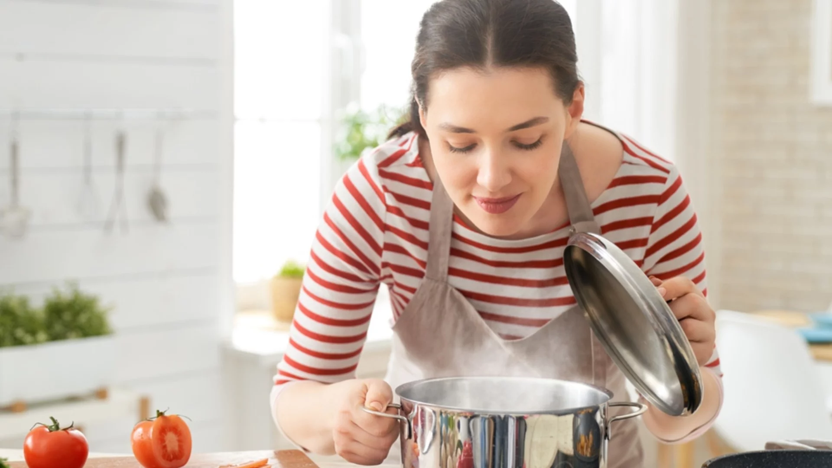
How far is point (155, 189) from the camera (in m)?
2.57
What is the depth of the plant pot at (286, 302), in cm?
290.0
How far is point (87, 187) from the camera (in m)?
2.46
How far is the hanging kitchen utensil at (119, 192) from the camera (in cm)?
251.4
